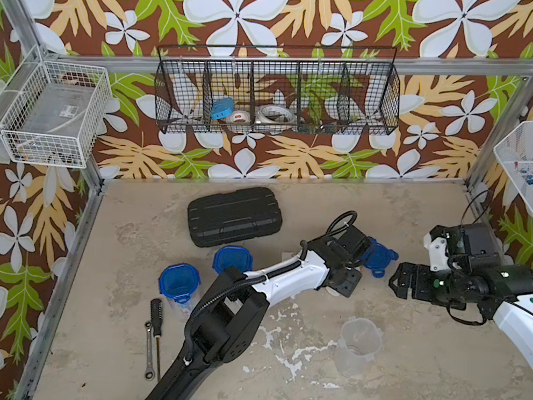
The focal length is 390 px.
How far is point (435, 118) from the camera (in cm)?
108.0
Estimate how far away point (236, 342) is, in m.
0.589
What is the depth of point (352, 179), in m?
1.277
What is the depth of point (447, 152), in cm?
118.6
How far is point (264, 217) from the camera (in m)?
1.063
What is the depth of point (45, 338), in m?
0.967
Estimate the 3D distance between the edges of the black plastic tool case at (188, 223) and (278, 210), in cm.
25.0
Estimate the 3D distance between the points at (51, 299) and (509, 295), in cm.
102.5
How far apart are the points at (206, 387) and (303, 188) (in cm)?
64.3
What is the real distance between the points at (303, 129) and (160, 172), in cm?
52.4
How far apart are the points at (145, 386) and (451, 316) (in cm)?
63.4
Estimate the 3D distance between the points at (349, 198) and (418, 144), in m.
0.257
